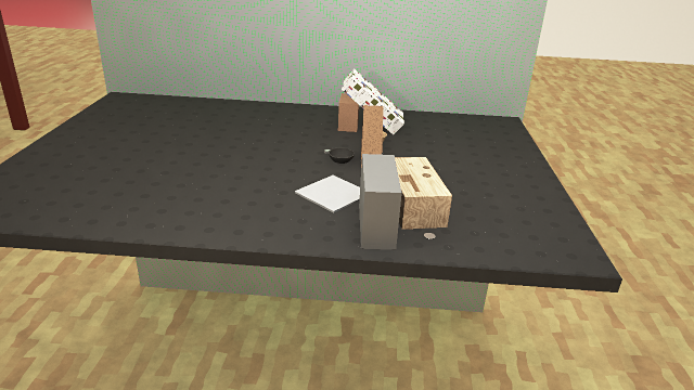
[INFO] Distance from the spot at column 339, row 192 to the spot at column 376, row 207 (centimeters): 21
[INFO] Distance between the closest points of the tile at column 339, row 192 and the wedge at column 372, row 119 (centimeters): 6
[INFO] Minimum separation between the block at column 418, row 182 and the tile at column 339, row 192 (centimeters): 3
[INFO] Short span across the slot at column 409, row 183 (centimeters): 2
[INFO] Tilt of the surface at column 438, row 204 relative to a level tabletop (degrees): 90
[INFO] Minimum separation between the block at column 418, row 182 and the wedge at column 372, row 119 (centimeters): 7
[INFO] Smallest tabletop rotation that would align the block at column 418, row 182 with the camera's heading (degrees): 10
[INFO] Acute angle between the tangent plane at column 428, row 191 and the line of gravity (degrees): 88
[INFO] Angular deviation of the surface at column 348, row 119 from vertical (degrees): 0
